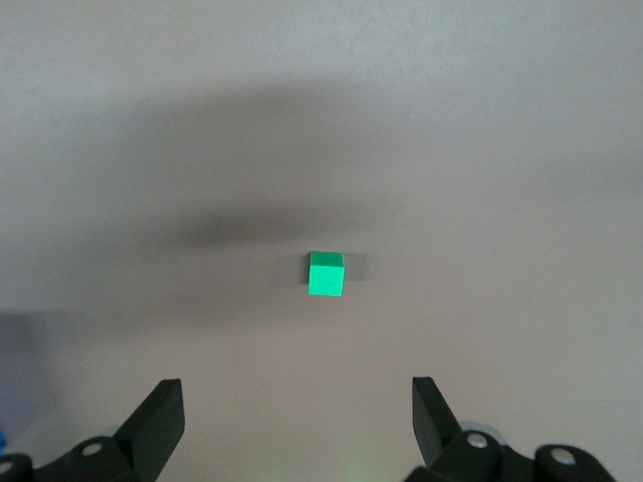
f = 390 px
1. Is the green cube to your left, gripper-wise?
(A) No
(B) Yes
A
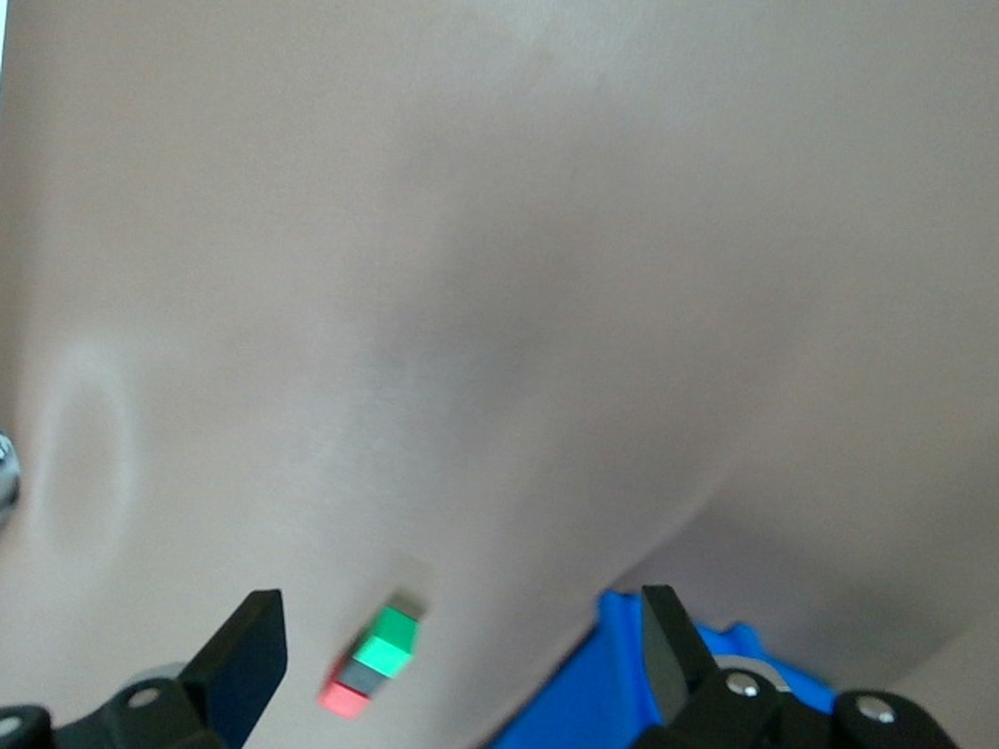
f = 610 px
2. Is the green cube to your left, gripper-wise?
(A) No
(B) Yes
B
